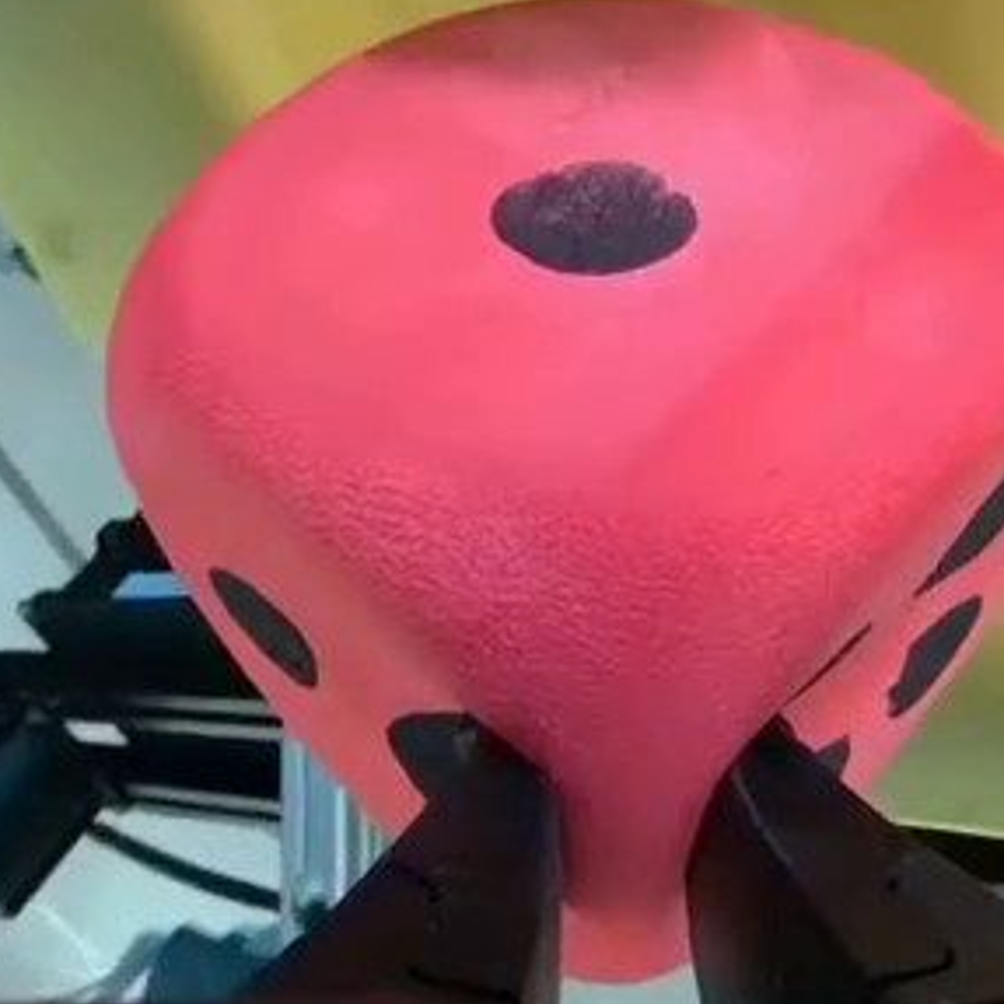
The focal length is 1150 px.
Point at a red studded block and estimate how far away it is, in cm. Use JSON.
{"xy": [610, 337], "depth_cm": 9.2}
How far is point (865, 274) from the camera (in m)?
0.095
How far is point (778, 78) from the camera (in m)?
0.108
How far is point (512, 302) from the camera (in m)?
0.095
